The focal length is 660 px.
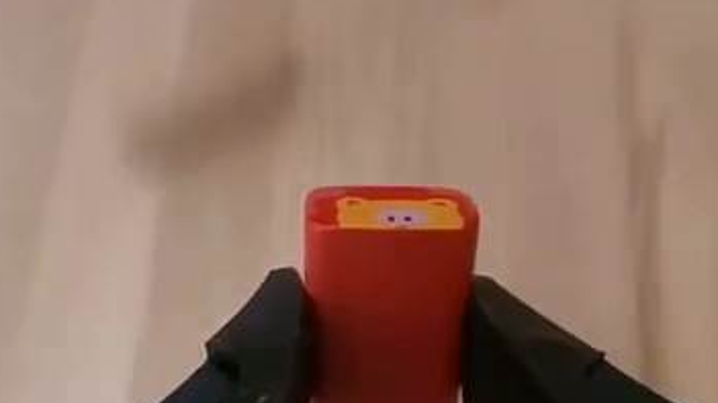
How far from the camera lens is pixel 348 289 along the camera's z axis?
9.4 cm

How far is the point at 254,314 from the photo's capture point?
0.089m

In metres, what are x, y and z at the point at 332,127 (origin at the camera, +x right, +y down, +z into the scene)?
(-0.011, -0.031, 0.277)

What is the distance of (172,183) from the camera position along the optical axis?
0.272 metres

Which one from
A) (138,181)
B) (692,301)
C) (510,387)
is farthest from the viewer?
(138,181)

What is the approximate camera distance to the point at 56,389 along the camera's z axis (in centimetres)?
24.7

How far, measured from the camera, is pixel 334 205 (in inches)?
3.82

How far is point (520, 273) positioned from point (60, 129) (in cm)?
20.2

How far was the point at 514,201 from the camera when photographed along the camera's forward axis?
10.35 inches

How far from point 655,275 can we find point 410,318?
0.187 metres

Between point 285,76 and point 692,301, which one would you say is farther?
point 285,76

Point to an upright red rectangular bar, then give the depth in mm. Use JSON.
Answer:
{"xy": [389, 338], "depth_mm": 96}

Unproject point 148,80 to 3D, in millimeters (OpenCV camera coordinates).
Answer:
(-93, -53, 288)

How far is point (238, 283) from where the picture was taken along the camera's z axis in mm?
257

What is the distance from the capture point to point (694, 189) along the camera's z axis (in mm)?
261

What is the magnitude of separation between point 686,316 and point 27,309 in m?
0.251

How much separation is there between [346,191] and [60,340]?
0.650 ft
